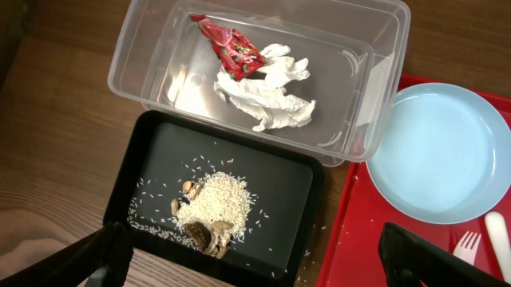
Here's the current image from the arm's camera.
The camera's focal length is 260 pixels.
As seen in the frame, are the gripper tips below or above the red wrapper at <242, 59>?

below

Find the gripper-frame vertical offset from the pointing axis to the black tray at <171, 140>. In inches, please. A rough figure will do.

down by 4 in

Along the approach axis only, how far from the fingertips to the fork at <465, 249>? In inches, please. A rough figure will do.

7 in

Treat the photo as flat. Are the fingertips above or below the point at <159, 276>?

above

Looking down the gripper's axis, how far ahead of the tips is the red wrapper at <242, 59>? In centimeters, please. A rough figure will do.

31 cm

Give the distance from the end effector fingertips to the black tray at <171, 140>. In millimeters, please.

326 mm

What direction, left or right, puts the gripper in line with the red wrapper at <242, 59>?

left

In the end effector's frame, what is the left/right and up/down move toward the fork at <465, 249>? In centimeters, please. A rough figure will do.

right by 27 cm, down by 20 cm

